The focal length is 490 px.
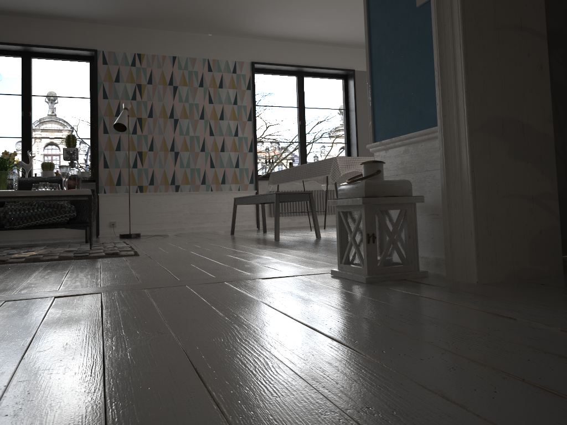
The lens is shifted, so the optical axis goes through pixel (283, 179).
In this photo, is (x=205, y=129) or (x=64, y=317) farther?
(x=205, y=129)

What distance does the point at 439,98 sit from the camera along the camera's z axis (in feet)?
6.17

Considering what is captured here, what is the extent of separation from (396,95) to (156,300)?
137 cm

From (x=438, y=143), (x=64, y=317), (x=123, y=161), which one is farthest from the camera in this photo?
(x=123, y=161)

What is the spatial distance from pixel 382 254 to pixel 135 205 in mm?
5605

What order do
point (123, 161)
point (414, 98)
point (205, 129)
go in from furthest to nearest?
1. point (205, 129)
2. point (123, 161)
3. point (414, 98)

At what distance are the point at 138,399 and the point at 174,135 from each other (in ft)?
21.8

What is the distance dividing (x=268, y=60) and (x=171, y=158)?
7.27 feet

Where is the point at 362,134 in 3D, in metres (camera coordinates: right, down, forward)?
(1.35, -0.76, 8.33)

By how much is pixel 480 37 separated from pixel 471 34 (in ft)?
0.15

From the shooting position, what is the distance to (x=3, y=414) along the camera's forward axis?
725mm

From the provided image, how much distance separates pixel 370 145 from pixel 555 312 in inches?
51.3

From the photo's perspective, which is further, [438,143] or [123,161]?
[123,161]

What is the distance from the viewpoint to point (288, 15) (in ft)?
22.5

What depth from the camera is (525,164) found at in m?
1.86

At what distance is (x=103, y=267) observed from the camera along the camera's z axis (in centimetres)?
273

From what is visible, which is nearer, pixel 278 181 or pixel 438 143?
pixel 438 143

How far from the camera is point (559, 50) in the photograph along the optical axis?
2.58 m

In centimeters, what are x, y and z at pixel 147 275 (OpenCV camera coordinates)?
(-65, 46, 232)

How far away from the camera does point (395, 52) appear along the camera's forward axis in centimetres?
225

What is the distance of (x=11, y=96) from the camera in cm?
3417

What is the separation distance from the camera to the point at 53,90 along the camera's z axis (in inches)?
1384

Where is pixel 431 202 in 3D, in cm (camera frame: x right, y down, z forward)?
(61, 10, 202)
